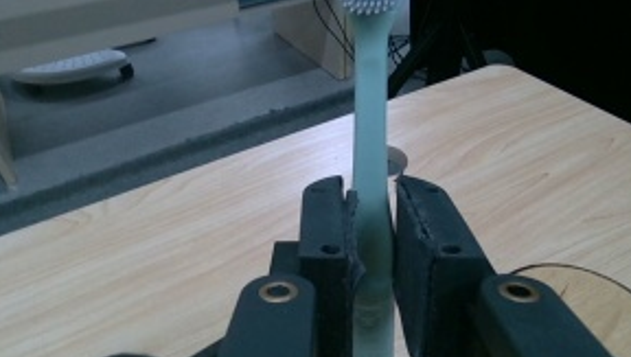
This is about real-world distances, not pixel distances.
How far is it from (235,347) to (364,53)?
0.223 feet

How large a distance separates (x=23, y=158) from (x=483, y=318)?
176.4 cm

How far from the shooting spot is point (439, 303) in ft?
0.255

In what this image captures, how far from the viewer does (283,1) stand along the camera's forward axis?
1578mm

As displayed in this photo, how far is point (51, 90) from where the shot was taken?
6.245 ft

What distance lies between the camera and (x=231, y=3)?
4.923 feet

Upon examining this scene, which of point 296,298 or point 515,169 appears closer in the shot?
point 296,298

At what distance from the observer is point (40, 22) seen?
4.179 feet

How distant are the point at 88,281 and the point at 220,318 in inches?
4.28

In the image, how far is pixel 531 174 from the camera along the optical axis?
425 millimetres

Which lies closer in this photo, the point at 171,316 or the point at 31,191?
the point at 171,316

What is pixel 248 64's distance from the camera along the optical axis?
201.3 centimetres

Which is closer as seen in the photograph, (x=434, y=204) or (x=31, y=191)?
(x=434, y=204)

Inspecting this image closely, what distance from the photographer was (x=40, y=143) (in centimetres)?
160.9

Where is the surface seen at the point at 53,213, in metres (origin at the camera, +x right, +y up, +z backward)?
(-0.753, -0.101, -1.371)

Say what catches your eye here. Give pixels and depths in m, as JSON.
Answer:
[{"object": "pale green toothbrush", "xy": [369, 147], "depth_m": 0.103}]

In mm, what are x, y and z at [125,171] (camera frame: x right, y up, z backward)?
(-590, 20, -1489)

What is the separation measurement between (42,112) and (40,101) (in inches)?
3.49
